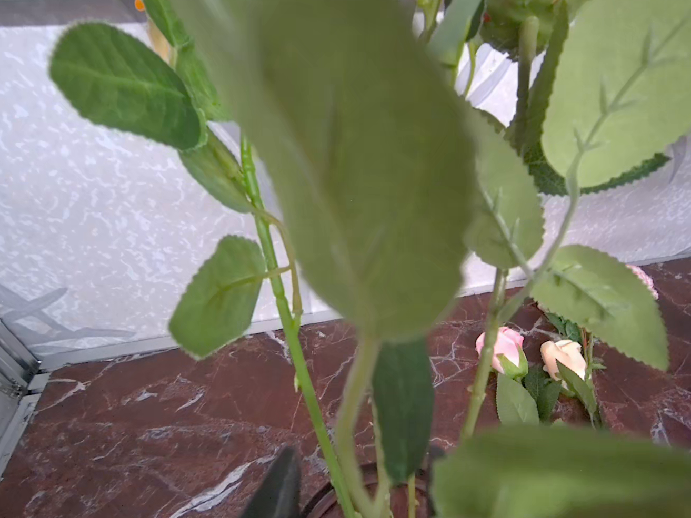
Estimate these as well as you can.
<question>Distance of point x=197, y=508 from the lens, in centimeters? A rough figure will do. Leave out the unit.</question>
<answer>35</answer>
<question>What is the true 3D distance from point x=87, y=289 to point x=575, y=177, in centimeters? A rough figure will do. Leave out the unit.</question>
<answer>54</answer>
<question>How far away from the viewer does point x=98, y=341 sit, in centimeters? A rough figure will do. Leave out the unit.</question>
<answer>52</answer>
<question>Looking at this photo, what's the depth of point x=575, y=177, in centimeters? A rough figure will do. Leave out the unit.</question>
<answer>10</answer>
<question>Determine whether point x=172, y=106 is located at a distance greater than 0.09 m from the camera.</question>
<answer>Yes</answer>
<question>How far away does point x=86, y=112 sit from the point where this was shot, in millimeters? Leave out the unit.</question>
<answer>90</answer>
